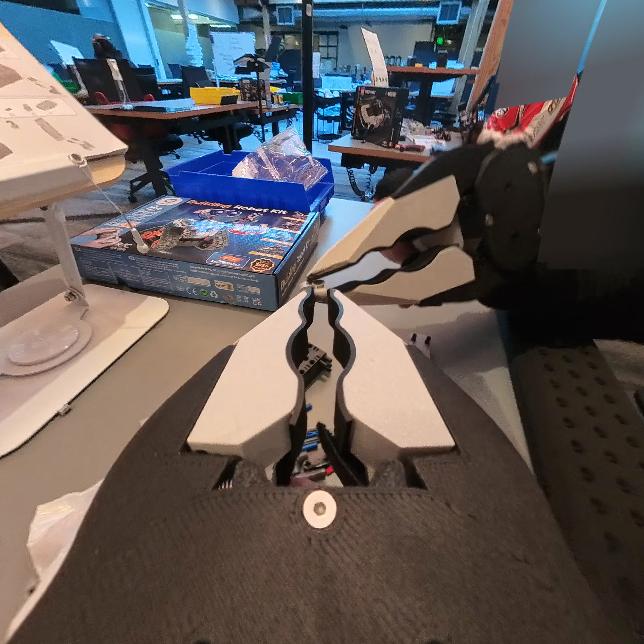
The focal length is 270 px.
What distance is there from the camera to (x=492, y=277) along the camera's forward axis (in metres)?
0.176

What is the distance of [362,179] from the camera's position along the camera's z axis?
282.8 centimetres

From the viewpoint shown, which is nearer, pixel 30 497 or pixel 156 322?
pixel 30 497

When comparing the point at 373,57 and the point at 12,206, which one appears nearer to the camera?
the point at 12,206

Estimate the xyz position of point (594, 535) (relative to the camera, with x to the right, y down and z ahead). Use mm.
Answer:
(181, 141, 179)

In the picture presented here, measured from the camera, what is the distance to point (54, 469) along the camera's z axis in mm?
218

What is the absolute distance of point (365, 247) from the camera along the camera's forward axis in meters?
0.151

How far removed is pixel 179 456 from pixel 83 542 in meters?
0.019

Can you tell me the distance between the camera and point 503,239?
0.551 feet

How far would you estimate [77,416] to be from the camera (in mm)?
251

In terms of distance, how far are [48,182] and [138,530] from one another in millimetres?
318

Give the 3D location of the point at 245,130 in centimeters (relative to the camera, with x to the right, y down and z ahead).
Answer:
(-87.7, -218.9, 309.1)

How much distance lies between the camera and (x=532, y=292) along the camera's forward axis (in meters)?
0.287

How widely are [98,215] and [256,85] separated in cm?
190.3

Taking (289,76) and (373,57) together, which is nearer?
(373,57)

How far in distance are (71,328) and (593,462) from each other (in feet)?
1.746

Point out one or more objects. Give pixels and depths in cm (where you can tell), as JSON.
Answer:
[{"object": "grey desk", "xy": [181, 352], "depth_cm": 31.2}, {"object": "blue bin", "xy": [223, 188], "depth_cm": 51.0}, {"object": "blue kit box", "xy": [195, 251], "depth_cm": 36.6}, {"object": "white stand", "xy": [69, 334], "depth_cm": 31.4}, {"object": "clear plastic bag", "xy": [280, 163]}]

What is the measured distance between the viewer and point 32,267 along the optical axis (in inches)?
68.88
